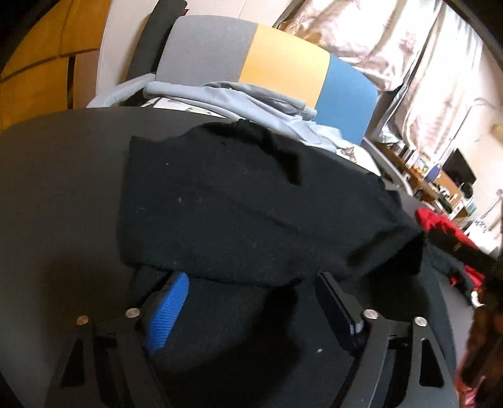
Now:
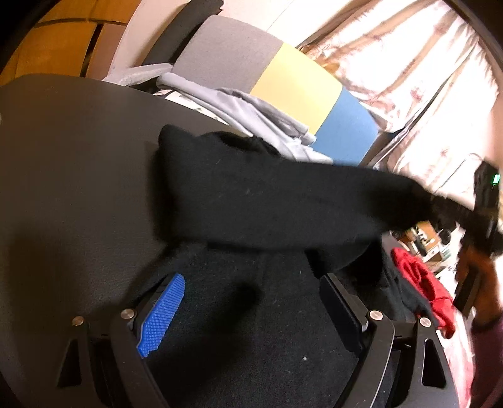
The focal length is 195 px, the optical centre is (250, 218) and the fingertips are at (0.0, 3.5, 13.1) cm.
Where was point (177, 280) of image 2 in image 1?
[182, 279]
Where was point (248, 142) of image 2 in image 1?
[233, 128]
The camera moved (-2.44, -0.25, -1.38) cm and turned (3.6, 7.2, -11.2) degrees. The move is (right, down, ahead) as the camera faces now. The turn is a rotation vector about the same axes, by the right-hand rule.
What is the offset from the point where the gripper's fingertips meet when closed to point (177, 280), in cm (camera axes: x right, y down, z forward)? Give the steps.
Match in image 1: (182, 279)
Lens distortion: too large to triangulate
Depth by eye ≈ 11.1 cm
Right of the camera ≈ -4.6 cm
Down from the camera ≈ 3.9 cm
Offset = (right, down, depth) - fingertips = (-4.6, 3.9, 11.1) - (0.0, 3.5, 13.1) = (-4.6, 0.4, -2.0) cm
Would closing now pinch that exact spot? maybe
